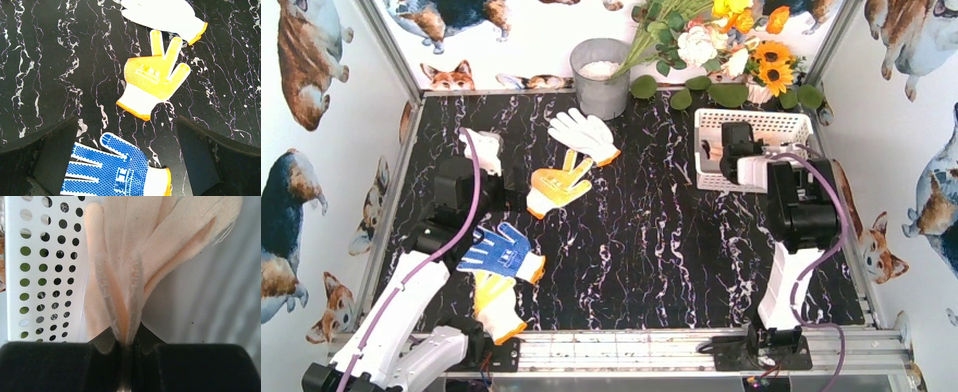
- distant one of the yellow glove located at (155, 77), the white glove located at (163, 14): The white glove.
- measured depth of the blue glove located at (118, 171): 31.2 cm.
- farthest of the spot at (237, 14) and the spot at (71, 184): The spot at (237, 14).
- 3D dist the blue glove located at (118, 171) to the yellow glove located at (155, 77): 20.5 cm.
